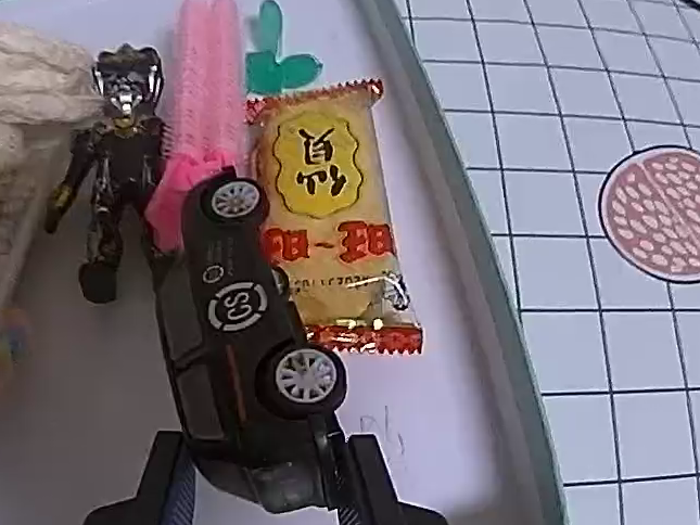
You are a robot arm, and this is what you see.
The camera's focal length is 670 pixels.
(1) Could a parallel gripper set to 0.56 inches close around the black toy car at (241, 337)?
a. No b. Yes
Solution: a. No
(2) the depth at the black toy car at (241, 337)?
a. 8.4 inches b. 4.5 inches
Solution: b. 4.5 inches
